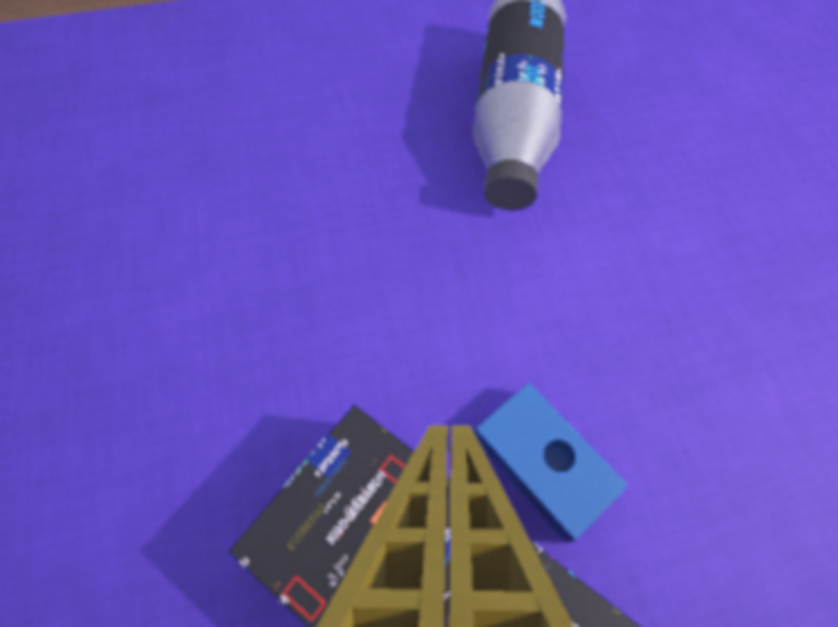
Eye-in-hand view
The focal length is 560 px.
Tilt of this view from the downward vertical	26°
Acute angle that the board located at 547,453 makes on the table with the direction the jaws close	48°
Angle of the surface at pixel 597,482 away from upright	90°
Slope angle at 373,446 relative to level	0°
